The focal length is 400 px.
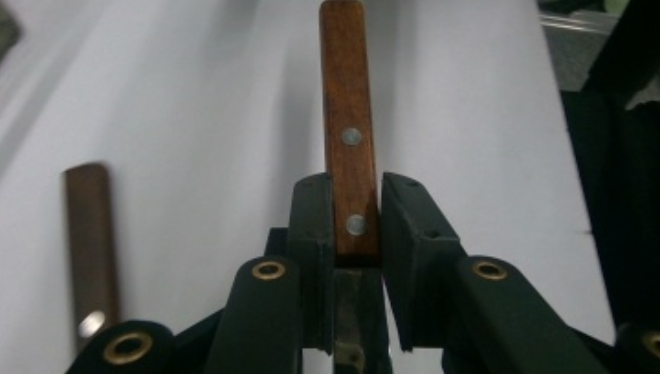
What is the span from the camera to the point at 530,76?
0.201 m

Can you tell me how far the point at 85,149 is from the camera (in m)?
0.162

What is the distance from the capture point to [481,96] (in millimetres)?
193

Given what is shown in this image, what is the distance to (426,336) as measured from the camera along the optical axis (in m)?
0.075

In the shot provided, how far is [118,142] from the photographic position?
165 millimetres

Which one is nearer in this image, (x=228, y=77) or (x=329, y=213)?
(x=329, y=213)

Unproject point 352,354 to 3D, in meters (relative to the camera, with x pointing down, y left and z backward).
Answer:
(0.034, -0.005, -0.080)

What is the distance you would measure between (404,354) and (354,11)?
114mm

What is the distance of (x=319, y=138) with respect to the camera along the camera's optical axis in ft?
0.571

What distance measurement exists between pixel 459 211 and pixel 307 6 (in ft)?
0.444

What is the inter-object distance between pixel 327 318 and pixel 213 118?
125 mm

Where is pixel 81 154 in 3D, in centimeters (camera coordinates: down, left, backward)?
(-1.3, 10.3, -16.1)

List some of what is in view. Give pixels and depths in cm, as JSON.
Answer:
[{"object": "wooden-handled utensil", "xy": [347, 118], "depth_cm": 10.1}]

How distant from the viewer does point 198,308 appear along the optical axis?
0.450 feet

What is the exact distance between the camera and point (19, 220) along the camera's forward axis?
146 millimetres

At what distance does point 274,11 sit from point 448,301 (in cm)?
18.5

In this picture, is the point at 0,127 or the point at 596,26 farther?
the point at 596,26
